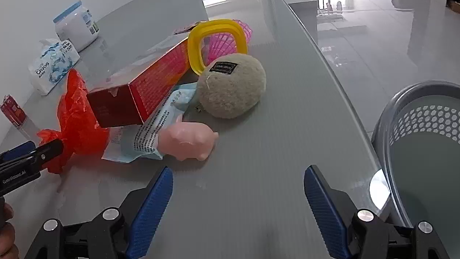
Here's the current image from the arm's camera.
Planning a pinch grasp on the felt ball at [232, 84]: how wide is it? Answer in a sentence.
It's about 7 cm across.
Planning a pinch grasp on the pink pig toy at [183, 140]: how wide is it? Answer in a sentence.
It's about 5 cm across.
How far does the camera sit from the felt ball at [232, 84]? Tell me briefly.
About 20 cm.
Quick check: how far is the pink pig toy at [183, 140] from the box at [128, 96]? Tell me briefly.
About 6 cm apart.
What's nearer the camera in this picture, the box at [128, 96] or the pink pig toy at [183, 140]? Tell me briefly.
The box, it seems.
